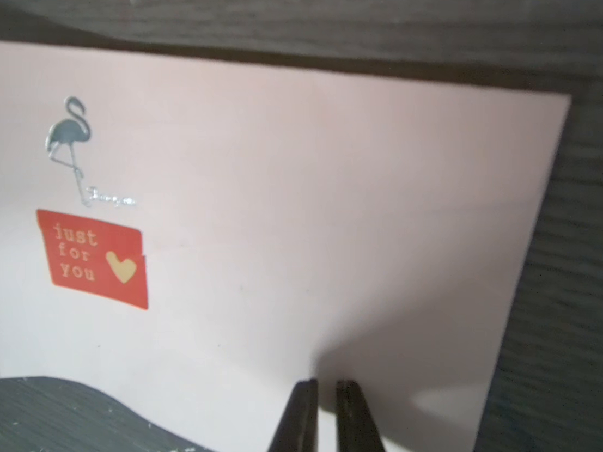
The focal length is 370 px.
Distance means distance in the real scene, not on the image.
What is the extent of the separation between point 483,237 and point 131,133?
0.087 metres

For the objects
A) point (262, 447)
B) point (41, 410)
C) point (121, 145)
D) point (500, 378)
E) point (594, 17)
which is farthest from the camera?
point (41, 410)

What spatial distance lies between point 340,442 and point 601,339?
5.5 centimetres

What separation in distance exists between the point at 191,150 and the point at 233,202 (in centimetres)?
1.5

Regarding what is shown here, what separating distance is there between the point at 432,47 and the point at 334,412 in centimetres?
8.7

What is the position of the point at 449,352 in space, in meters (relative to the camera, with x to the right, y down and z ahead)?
(0.033, 0.026, 0.081)

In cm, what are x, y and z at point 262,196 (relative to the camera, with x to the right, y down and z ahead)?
(-0.9, -0.7, 8.7)

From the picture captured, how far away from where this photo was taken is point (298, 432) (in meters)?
0.080

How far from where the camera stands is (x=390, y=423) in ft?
0.309

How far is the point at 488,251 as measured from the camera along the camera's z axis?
70 millimetres

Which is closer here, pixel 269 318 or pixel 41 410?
pixel 269 318

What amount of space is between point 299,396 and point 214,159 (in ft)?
0.182

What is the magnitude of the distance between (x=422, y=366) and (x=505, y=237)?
35mm

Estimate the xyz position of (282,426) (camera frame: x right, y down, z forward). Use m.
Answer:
(-0.004, 0.039, 0.083)

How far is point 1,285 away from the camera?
14.7 cm

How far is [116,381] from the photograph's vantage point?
0.140 metres

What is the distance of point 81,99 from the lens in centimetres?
10.0

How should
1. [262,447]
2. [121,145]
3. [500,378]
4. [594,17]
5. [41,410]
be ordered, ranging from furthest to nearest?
[41,410] > [262,447] > [121,145] > [500,378] > [594,17]

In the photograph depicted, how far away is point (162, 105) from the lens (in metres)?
0.090

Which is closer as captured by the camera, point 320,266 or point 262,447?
point 320,266

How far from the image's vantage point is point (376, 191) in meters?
0.075

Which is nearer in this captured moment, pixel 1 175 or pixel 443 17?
pixel 443 17

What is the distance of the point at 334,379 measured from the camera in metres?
0.097
